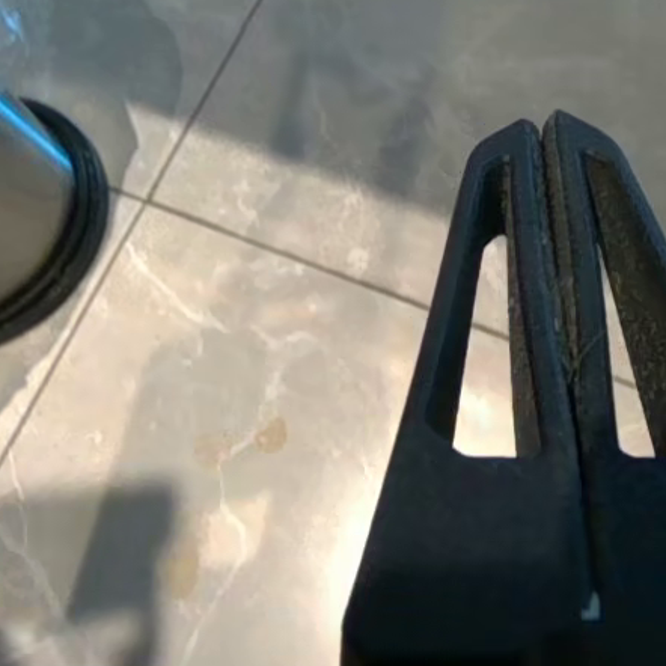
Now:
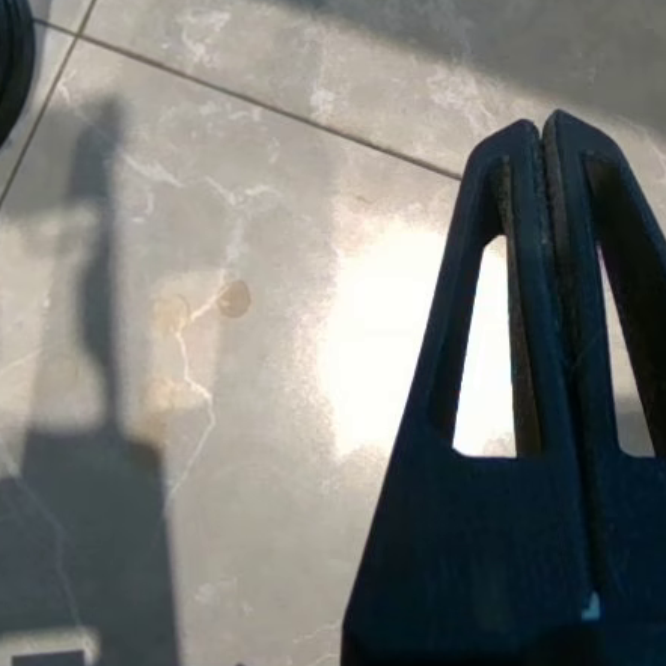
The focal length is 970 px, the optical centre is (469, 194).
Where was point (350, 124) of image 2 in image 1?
[382, 279]
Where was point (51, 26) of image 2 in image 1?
[124, 193]
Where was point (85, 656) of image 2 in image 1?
out of view
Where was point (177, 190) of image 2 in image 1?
[224, 336]
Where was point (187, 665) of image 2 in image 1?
out of view
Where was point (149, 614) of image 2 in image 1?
out of view
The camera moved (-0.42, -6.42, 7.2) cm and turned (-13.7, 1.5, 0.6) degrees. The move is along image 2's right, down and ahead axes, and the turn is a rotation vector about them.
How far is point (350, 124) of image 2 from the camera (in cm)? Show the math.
In image 1: (382, 279)
Lens distortion: small
Without the rotation = (382, 279) rotated by (13.7, -1.5, -0.6) degrees = (355, 47)
Disparity in y = 47 - 124 = -77 px
Pixels from centre = 47 - 194 = -147 px
Depth = (focal length * move down - pixels from centre * move ahead) / disparity = (970 * (-6.42) - (-147) * 7.2) / (-77) = (-6227.4 - (-1058.4)) / (-77) = -5169 / (-77) = 67.1 cm
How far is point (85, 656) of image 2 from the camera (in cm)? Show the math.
In image 1: out of view, so can't triangulate
Depth by eye: about 62.2 cm
